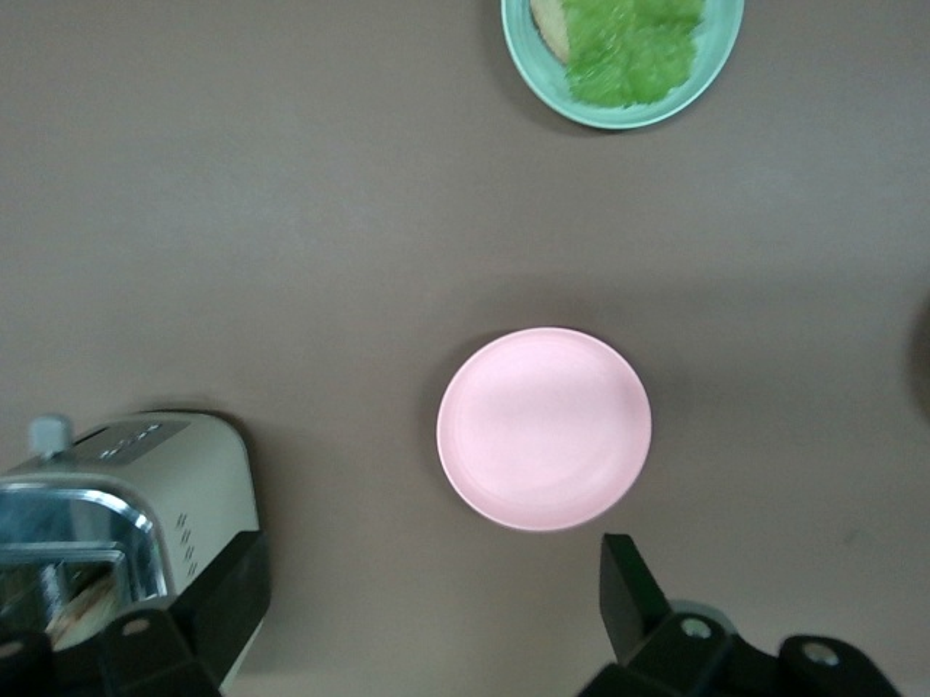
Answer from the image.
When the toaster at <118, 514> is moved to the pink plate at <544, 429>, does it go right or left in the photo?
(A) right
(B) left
A
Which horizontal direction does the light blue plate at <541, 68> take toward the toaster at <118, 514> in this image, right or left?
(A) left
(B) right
A
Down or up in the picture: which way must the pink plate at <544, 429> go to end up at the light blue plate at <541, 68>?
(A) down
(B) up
B
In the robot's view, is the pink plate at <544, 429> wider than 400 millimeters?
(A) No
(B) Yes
A
